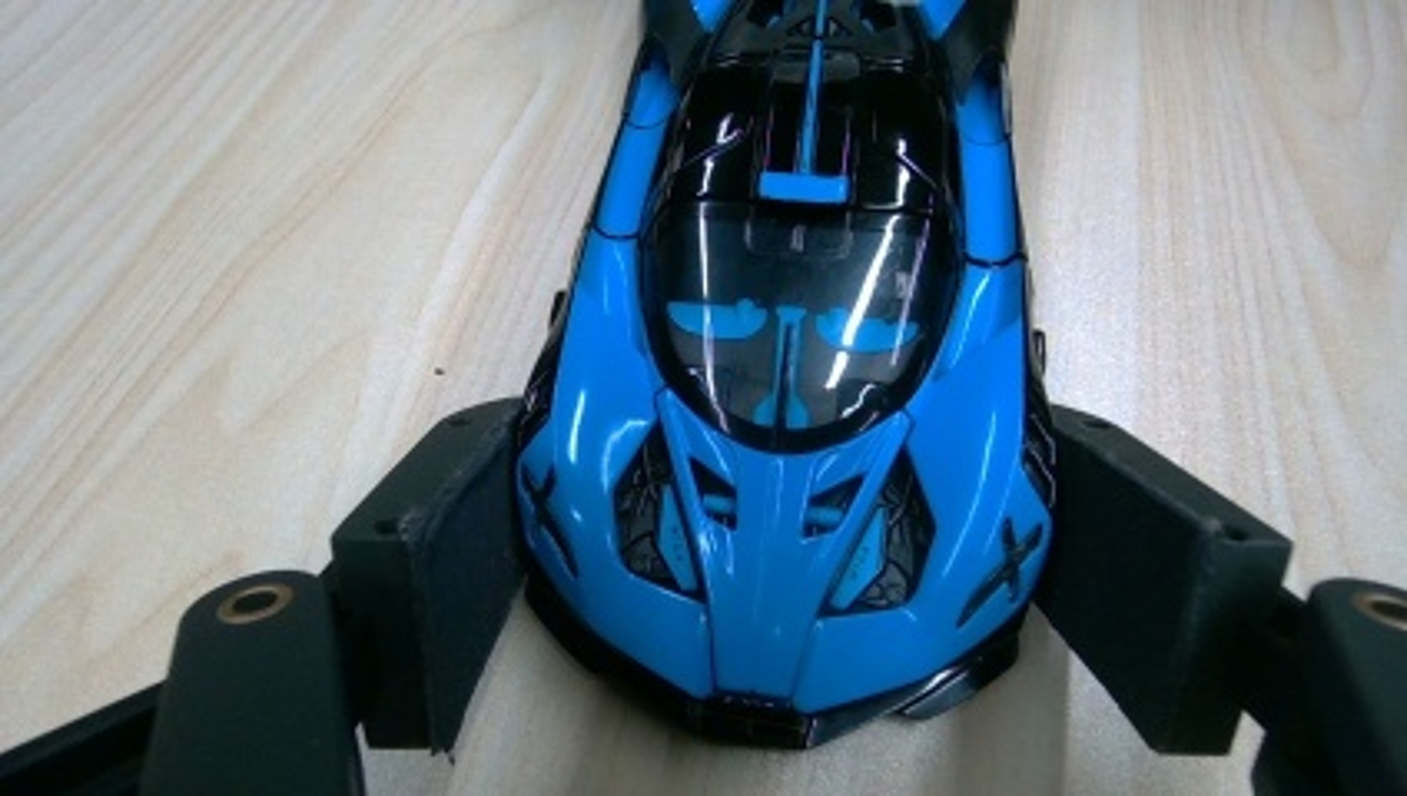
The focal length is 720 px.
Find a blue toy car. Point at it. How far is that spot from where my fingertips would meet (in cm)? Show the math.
Where the fingertips would meet: at (769, 439), depth ≈ 11.2 cm
Blue toy car: at (784, 475), depth ≈ 7.7 cm
Forward = object depth - fingertip depth = 7.7 - 11.2 = -3.5 cm
Right of the fingertips ≈ -0.2 cm
Down from the fingertips ≈ 0.2 cm
Total distance = √(forward² + right² + down²) = √((-3.5)² + (-0.2)² + 0.2²) = 3.5 cm
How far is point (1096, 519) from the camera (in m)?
0.074
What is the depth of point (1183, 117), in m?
0.142
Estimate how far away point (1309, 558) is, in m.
0.101
